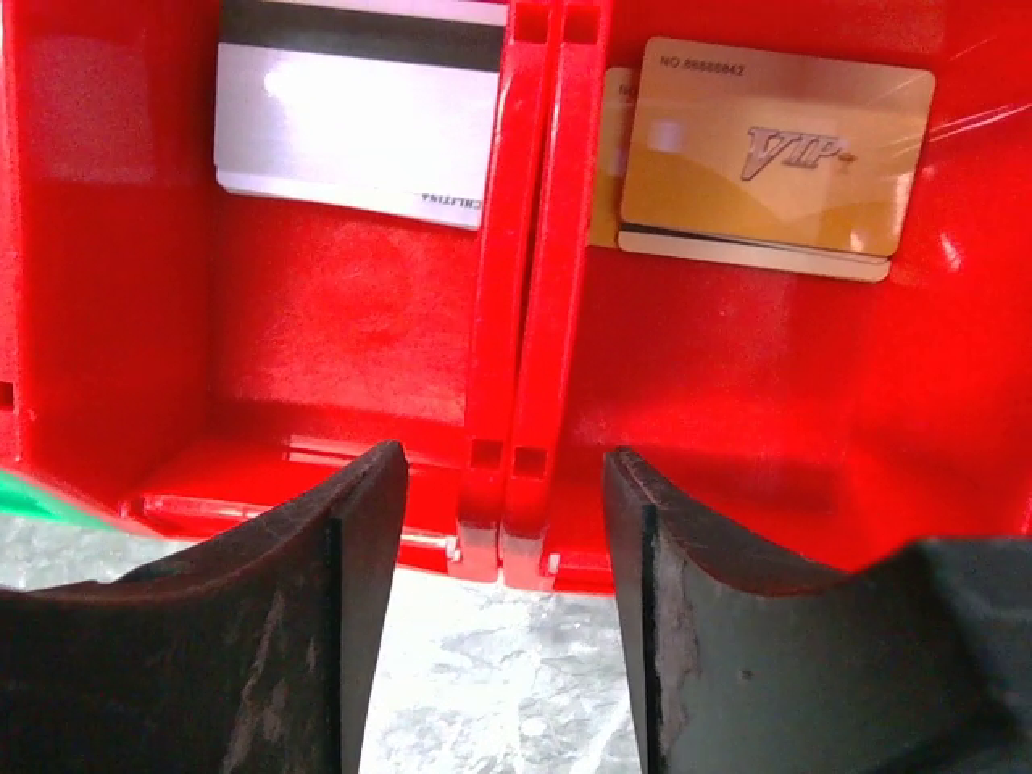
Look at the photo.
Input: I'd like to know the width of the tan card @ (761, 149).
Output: 56 mm, roughly.
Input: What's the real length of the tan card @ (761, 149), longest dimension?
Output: close to 89 mm
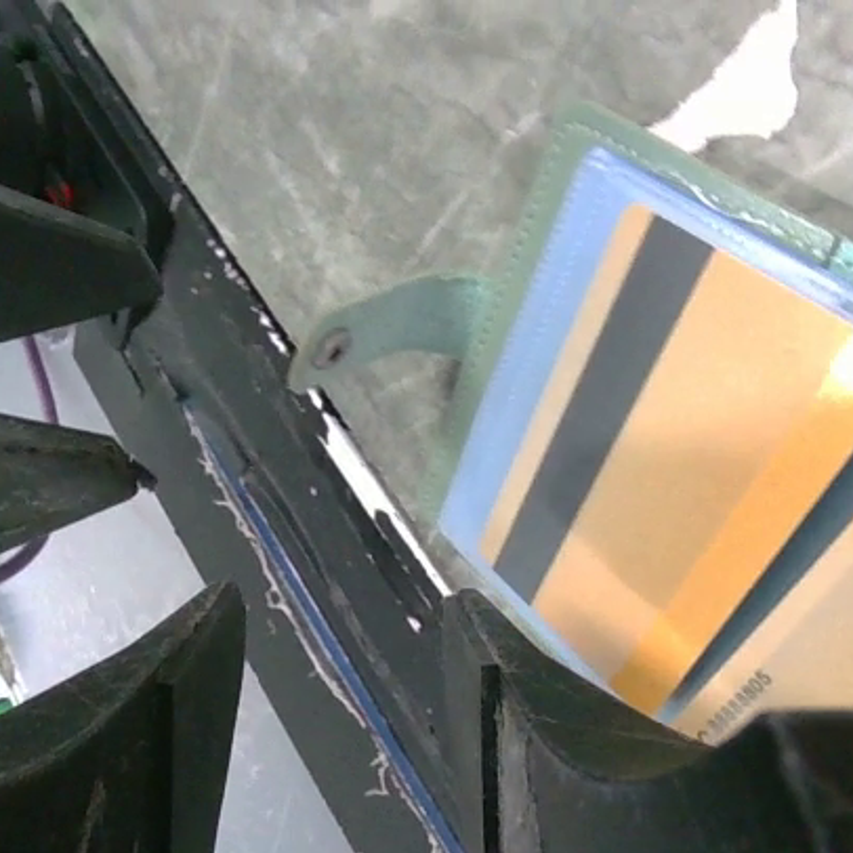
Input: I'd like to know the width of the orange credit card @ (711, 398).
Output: 53 mm, roughly.
